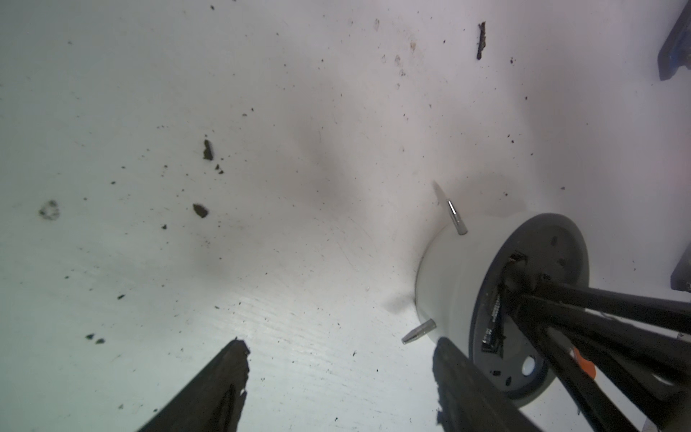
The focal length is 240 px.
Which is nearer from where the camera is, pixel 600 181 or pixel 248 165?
pixel 248 165

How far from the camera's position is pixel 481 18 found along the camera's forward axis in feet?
0.563

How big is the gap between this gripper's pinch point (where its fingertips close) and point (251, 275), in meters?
0.061

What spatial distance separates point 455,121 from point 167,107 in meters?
0.172

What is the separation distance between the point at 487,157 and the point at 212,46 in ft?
0.641

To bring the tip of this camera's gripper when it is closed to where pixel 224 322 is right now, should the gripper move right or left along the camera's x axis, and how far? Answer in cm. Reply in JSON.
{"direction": "left", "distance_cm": 6.1}

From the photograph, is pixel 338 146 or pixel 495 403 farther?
pixel 338 146

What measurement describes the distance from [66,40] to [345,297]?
0.543 feet

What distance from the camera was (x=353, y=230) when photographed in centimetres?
15.0

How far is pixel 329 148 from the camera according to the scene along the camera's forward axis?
13.7 centimetres

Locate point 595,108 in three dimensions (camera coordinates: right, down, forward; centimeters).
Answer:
(26.5, -10.2, 25.1)

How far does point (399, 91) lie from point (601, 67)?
0.256m

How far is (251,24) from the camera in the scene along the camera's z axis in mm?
114

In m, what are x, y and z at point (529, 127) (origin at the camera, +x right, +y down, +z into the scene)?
(0.164, -0.069, 0.210)

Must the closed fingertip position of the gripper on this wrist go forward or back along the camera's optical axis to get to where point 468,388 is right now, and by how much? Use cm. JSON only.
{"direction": "back", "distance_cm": 2.6}

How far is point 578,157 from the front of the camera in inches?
9.80

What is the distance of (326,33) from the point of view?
5.06 inches

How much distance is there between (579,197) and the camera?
260 mm

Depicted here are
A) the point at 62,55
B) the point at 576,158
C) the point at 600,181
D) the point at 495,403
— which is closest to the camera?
the point at 495,403

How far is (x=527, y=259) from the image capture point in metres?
0.144

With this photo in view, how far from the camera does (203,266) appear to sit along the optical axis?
118mm

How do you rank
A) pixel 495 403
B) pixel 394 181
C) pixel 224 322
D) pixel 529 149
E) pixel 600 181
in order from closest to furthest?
1. pixel 495 403
2. pixel 224 322
3. pixel 394 181
4. pixel 529 149
5. pixel 600 181

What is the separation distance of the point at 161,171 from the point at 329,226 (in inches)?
3.33

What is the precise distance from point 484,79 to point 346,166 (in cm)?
13.0

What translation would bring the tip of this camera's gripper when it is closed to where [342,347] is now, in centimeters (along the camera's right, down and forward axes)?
(0.1, 3.1, 6.3)

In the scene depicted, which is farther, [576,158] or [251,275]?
[576,158]

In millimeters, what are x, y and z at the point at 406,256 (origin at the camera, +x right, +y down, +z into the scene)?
(46, 29, 170)
